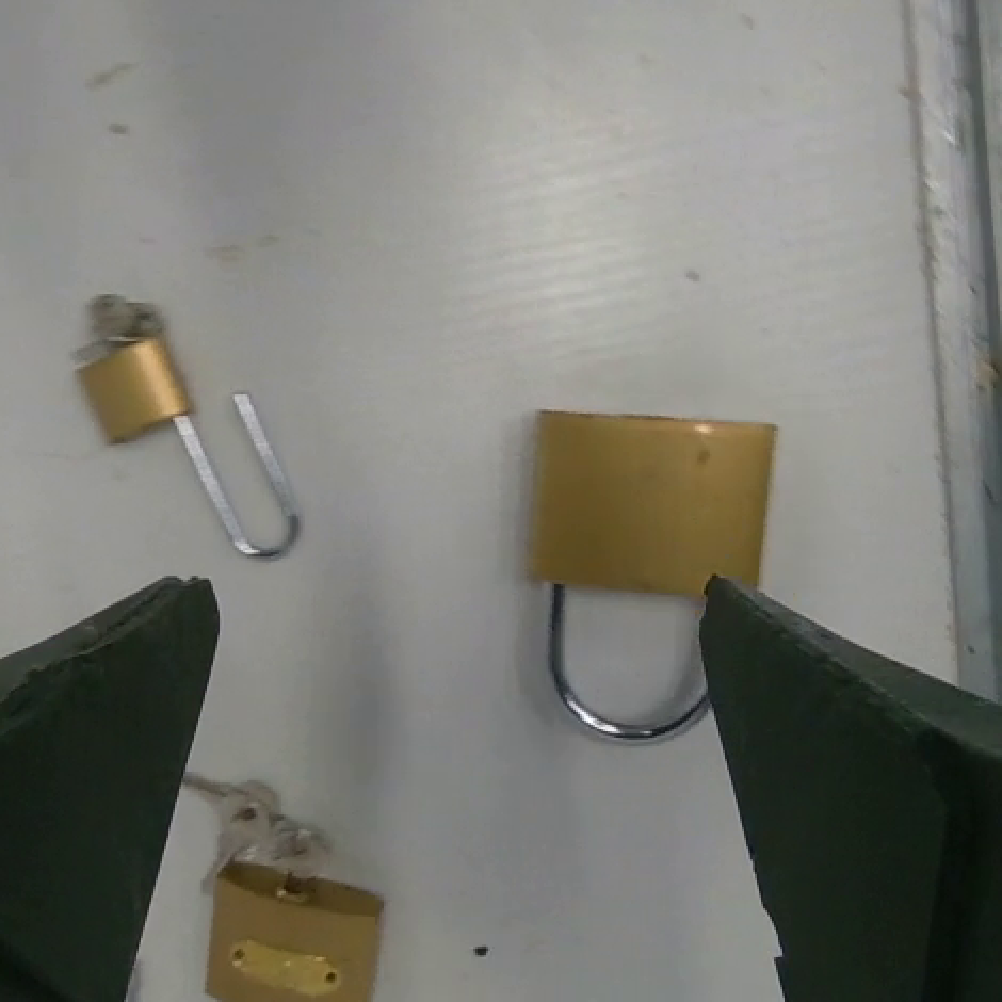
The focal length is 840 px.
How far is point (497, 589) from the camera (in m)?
0.263
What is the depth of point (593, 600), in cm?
25.8
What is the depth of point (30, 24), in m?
0.264
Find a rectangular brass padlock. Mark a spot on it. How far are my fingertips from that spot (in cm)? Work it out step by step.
Where the fingertips would meet: at (453, 600), depth ≈ 14.9 cm
Rectangular brass padlock: at (288, 939), depth ≈ 27.1 cm
Forward = object depth - fingertip depth = 27.1 - 14.9 = 12.2 cm
Right of the fingertips ≈ -5.4 cm
Down from the fingertips ≈ 12.6 cm
Straight-line distance = √(forward² + right² + down²) = √(12.2² + (-5.4)² + 12.6²) = 18.4 cm
